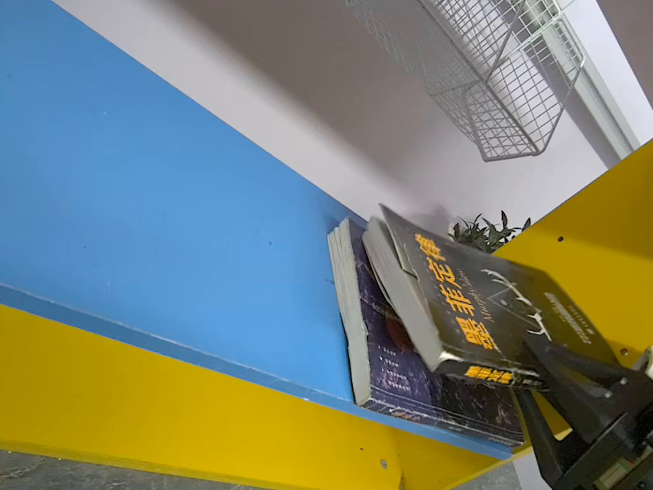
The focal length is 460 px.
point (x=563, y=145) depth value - 0.673 metres.
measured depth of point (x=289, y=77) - 0.562 metres.
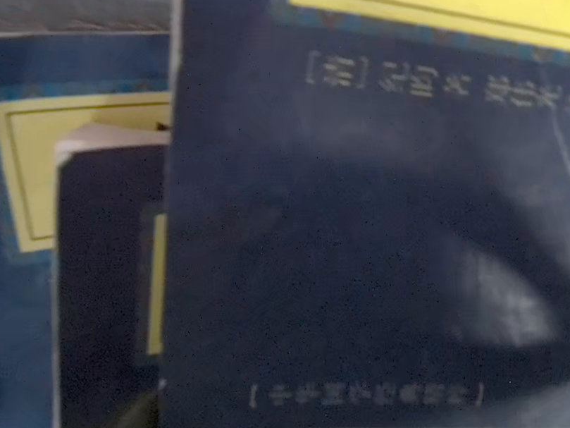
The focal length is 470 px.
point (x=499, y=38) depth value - 0.076 metres.
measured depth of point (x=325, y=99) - 0.080 metres.
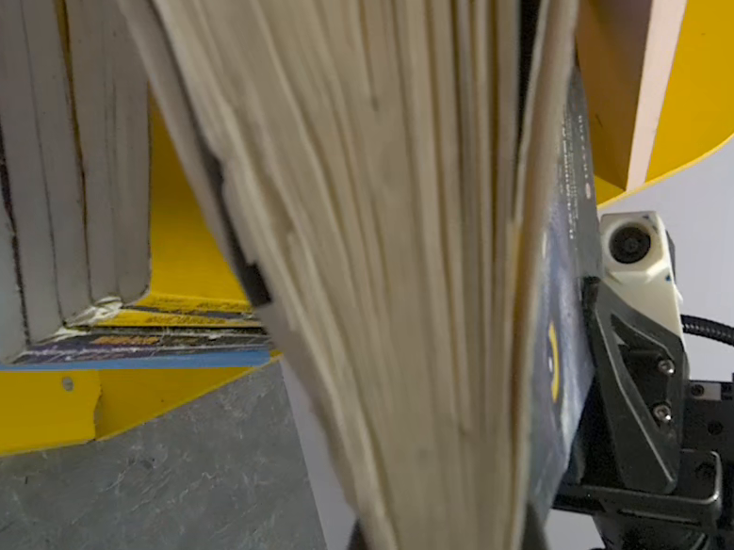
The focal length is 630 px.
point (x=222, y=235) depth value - 0.066 metres.
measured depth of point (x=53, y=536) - 0.432 metres.
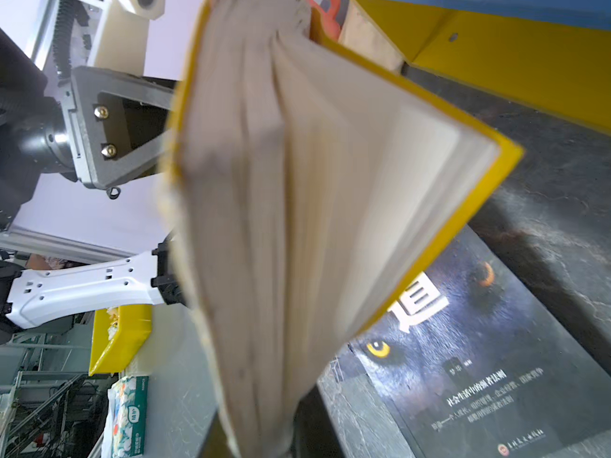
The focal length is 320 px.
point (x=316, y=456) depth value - 0.064 metres.
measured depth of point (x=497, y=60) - 0.322 metres.
